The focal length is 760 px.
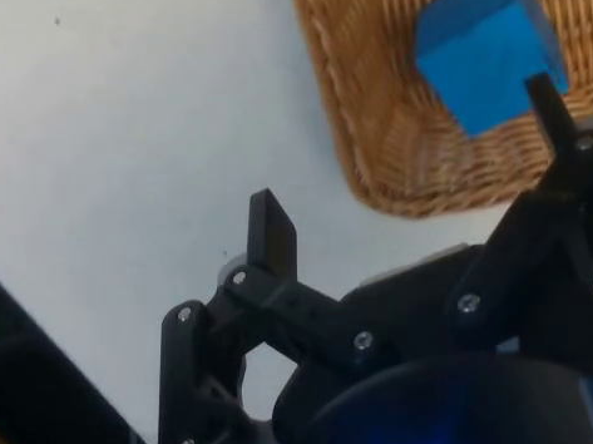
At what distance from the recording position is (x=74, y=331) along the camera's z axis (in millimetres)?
609

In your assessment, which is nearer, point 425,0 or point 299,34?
point 425,0

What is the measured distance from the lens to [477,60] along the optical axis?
0.33m

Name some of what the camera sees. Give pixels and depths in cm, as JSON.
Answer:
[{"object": "blue cube", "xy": [489, 45], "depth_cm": 32.8}, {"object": "wicker basket", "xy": [345, 83], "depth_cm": 35.7}]

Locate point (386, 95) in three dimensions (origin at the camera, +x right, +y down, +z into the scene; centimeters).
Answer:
(4.7, -6.5, 39.8)

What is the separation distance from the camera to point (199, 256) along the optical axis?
0.53 m

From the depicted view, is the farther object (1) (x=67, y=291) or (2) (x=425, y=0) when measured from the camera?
(1) (x=67, y=291)

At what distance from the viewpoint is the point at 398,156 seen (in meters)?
0.40

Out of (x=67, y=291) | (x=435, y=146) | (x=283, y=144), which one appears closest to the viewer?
(x=435, y=146)

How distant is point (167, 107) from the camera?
1.493 ft

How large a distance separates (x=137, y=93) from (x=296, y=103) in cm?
9.4

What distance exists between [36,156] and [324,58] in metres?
0.23

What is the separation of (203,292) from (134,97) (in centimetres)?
16.5

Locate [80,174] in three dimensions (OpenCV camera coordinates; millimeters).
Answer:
(-139, -30, 499)

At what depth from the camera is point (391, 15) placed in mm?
385

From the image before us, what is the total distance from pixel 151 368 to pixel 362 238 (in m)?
0.23

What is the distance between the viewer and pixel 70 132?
1.566 ft

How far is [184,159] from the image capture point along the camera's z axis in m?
0.48
